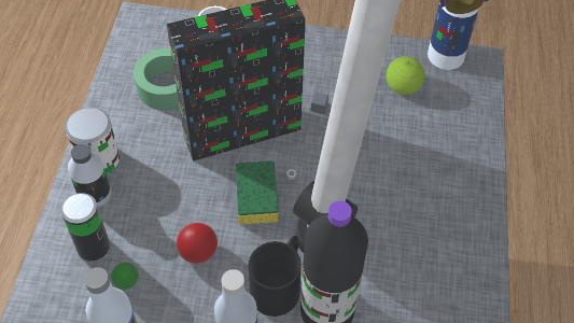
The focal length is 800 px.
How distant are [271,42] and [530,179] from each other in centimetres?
144.4

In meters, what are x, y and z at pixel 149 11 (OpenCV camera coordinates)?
(-0.285, -0.311, 1.671)

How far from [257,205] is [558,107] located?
159.8 cm

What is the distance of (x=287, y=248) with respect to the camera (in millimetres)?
1263

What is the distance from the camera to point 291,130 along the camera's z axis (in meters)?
1.495

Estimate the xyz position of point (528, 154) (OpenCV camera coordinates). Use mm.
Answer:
(769, -21, 2515)

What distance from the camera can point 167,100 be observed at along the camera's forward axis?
1.503 m

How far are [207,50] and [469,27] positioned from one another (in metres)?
0.543

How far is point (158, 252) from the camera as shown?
1361 mm

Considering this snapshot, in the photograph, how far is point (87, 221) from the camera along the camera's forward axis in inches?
49.14

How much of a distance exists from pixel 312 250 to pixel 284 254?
19.6cm

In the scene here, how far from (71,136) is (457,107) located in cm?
71.4

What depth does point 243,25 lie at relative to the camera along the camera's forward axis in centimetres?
124.7

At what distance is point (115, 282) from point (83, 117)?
11.25 inches

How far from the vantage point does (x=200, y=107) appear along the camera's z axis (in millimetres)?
1345

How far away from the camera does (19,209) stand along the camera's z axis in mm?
2389

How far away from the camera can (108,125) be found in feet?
4.499

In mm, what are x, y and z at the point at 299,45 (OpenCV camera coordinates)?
(21, -189, 1305)
